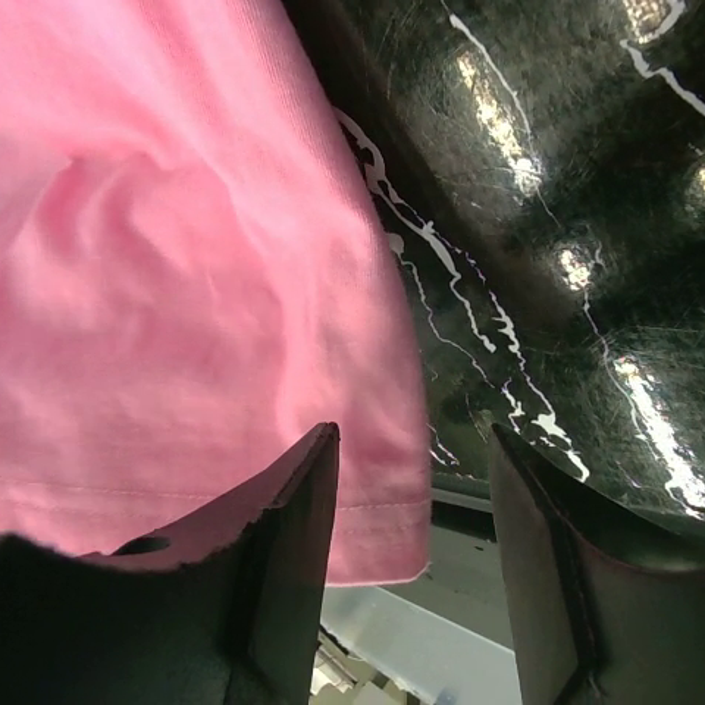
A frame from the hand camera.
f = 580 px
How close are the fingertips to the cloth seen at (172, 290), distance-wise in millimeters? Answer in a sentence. That's about 84 millimeters.
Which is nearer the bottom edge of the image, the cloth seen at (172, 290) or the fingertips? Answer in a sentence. The fingertips are nearer the bottom of the image than the cloth seen at (172, 290).
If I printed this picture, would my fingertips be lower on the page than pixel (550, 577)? No.
